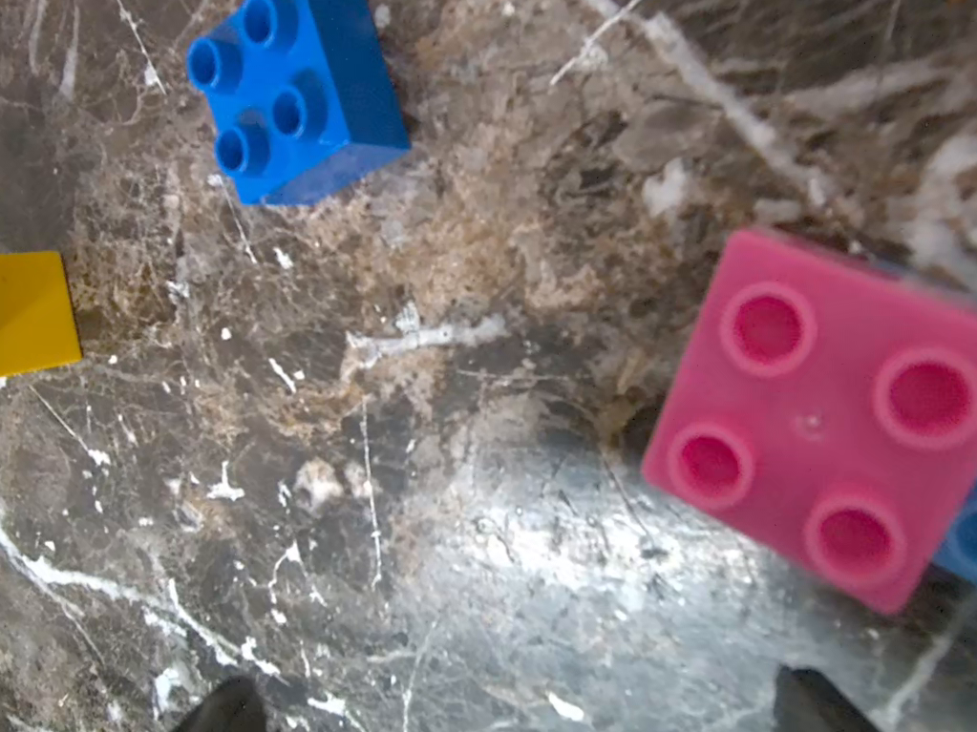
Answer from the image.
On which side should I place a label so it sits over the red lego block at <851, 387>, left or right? right
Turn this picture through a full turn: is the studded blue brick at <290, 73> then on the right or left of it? left
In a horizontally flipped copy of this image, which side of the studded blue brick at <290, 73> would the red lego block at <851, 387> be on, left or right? left
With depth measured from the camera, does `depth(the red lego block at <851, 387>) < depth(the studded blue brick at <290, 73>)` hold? yes
